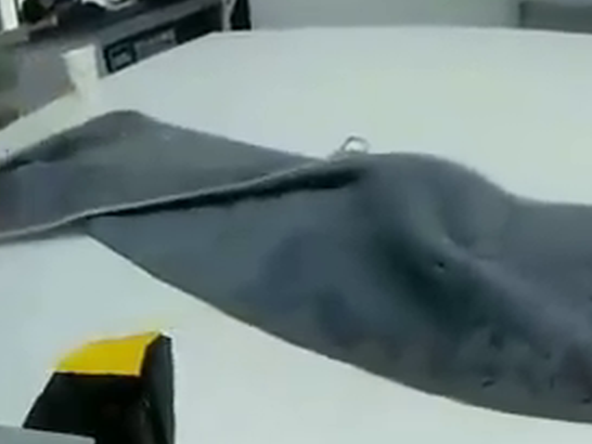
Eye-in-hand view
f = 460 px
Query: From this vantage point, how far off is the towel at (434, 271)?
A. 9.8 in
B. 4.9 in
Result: A.
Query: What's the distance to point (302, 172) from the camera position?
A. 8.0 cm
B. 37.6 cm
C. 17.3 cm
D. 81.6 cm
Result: B.
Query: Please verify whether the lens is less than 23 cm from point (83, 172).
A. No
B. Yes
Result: A.
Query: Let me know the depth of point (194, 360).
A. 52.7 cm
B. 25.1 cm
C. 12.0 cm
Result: B.
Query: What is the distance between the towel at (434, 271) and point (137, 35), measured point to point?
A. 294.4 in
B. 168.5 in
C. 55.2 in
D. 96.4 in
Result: D.
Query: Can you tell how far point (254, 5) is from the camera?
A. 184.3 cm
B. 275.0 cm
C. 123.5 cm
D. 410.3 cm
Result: B.
